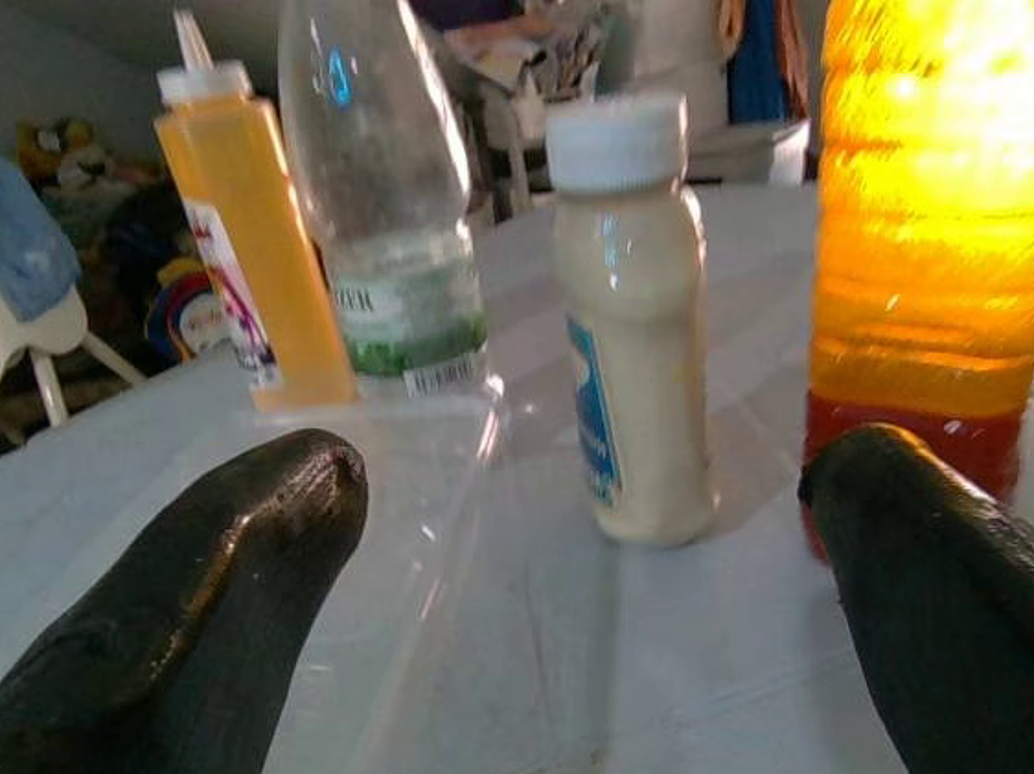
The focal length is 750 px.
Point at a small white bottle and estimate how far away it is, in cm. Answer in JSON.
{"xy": [628, 230], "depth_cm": 20.4}
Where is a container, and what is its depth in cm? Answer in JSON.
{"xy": [374, 138], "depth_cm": 26.2}
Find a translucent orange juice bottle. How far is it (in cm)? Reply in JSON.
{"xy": [219, 133], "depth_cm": 32.6}
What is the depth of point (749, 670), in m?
0.206
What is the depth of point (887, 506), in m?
0.082
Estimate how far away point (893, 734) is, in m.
0.081
